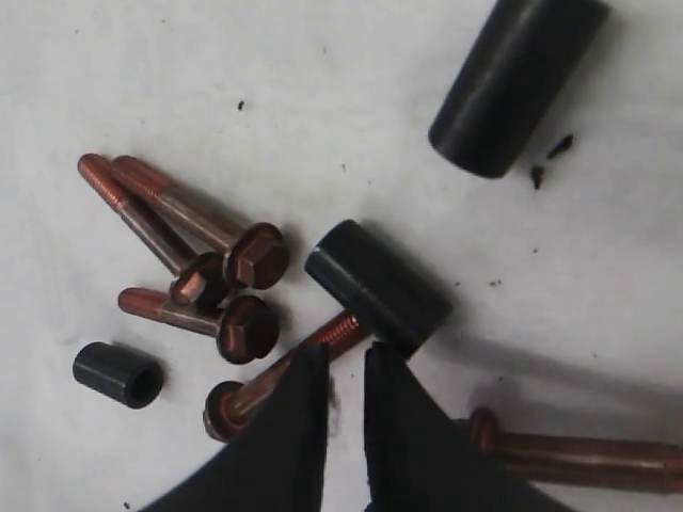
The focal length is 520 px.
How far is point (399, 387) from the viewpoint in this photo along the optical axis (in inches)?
3.69

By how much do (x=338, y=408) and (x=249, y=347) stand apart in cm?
3.3

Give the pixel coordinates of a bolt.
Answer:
[267,384]

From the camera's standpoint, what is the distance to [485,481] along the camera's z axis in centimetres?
6.9

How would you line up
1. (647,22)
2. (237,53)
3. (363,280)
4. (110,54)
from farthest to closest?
(110,54), (237,53), (363,280), (647,22)

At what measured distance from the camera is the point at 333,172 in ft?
0.451

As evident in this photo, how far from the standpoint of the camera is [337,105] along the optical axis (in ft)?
0.432

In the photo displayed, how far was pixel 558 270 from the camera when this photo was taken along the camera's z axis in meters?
0.113

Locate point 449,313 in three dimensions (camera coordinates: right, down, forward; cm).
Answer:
(2.3, 1.8, 11.7)

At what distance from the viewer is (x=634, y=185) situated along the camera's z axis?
0.331 ft

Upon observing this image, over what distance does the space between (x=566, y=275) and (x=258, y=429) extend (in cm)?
7.1

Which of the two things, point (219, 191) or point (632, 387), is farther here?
point (219, 191)

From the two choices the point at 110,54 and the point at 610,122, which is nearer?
the point at 610,122

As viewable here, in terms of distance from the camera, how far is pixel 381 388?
0.097 m

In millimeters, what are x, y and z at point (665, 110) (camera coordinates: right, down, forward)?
(57, -22, 95)

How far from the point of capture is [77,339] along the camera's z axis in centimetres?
23.3

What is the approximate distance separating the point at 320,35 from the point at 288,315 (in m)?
0.080

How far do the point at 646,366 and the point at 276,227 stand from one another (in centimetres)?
9.6
